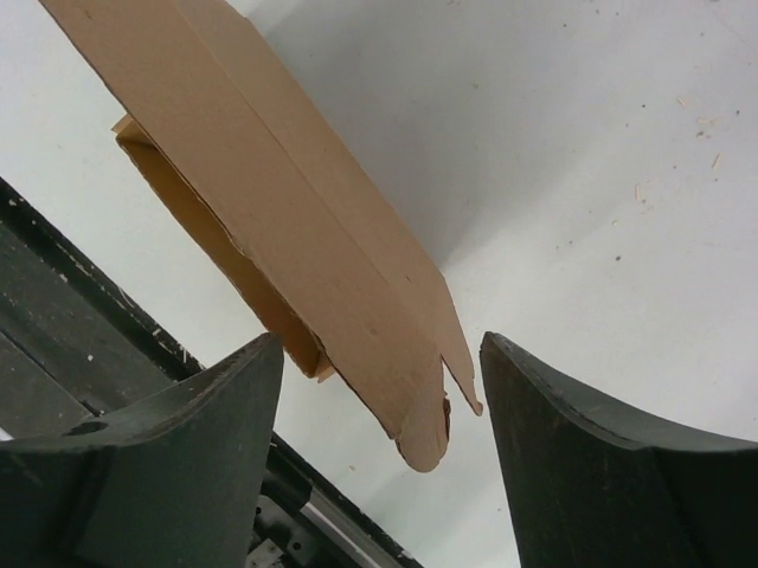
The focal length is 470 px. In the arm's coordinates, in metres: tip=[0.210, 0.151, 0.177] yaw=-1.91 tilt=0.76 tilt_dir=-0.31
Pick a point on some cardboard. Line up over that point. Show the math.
Cardboard: pixel (225, 135)
Going straight down, the gripper lands at: (380, 339)
Error right in the picture ≈ -0.048 m
Error up in the picture ≈ 0.064 m
Picture right, in the arm's axes = (cos(yaw), sin(yaw)) = (cos(-1.91), sin(-1.91)) = (-0.333, -0.943)
Picture up, in the arm's axes = (-sin(yaw), cos(yaw)) = (0.943, -0.333)
Move = error right × picture right + error up × picture up = -0.048 × (-0.333, -0.943) + 0.064 × (0.943, -0.333) = (0.076, 0.024) m
New position = tip + move = (0.210, 0.151) + (0.076, 0.024) = (0.286, 0.175) m
Distance to move = √(0.076² + 0.024²) = 0.080 m
Lined up already (within 0.02 m)? 0.080 ≥ 0.02, so no
